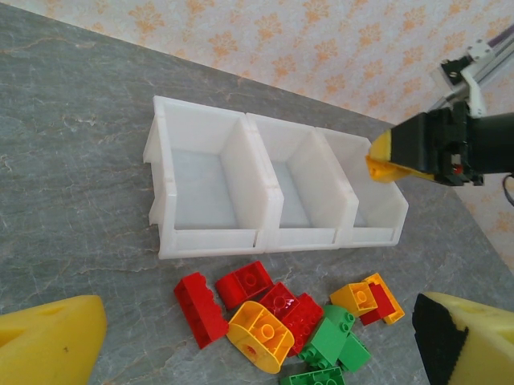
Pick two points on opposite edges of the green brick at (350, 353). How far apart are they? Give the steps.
Physical span ≈ 3.1 cm
Edge pixels: (341, 362), (362, 343)
Apparent span = √((362 − 341)² + (362 − 343)²) = 28 px
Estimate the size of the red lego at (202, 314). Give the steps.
Physical span ≈ 6.2 cm
Edge pixels: (184, 278), (215, 339)
Apparent span = √((215 − 184)² + (339 − 278)²) = 68 px
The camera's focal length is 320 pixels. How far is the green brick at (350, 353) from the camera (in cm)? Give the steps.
Distance = focal length × physical span ÷ apparent span = 320 × 3.1 ÷ 28 = 35.4 cm
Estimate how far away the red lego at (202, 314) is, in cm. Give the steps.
Distance = focal length × physical span ÷ apparent span = 320 × 6.2 ÷ 68 = 29.2 cm
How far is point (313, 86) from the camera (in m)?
0.732
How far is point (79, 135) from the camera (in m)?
0.380
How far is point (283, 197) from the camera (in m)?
0.355
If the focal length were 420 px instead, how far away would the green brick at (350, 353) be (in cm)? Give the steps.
Distance = focal length × physical span ÷ apparent span = 420 × 3.1 ÷ 28 = 46.5 cm
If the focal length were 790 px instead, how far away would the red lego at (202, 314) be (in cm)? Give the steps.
Distance = focal length × physical span ÷ apparent span = 790 × 6.2 ÷ 68 = 72.0 cm
